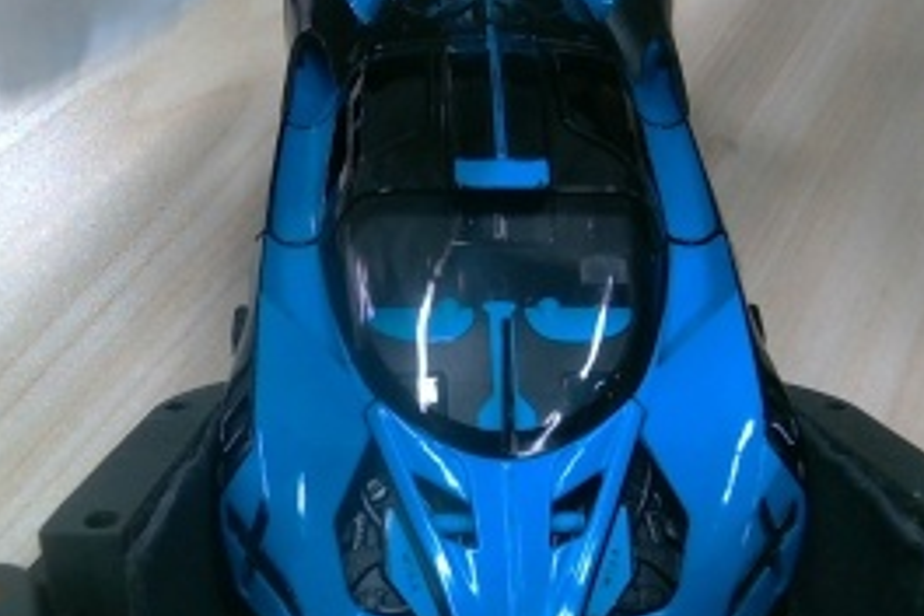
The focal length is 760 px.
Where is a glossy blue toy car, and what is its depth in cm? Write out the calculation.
Location: (512, 498)
Edge pixels: (236, 374), (771, 374)
Size in pixels = 771 - 236 = 535 px
True size ≈ 6.3 cm
Distance = focal length * true size / size in pixels = 760 * 6.3 / 535 = 8.9 cm
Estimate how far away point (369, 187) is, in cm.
9.8
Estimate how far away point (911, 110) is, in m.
0.152
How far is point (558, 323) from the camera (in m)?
0.093
